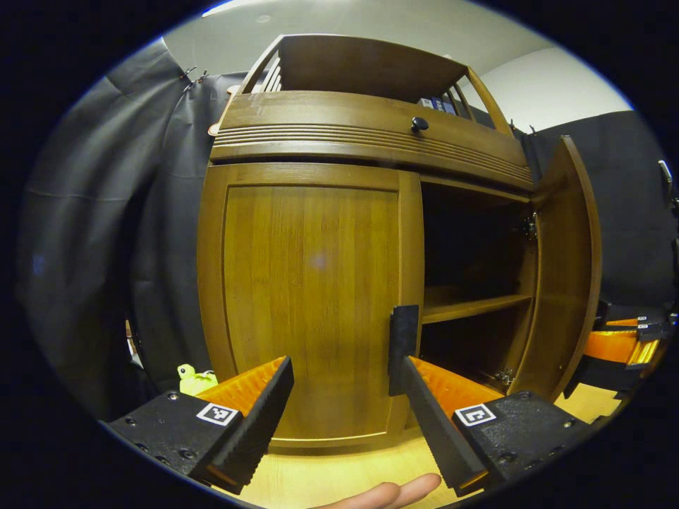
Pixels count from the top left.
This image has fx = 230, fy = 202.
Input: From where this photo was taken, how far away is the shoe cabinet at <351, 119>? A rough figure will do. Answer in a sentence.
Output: Its depth is about 27cm.
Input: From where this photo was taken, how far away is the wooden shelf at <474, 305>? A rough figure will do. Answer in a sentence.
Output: Its depth is about 32cm.
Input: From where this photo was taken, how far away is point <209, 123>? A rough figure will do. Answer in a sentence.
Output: Its depth is about 58cm.
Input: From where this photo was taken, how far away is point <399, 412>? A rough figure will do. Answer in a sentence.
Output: Its depth is about 27cm.
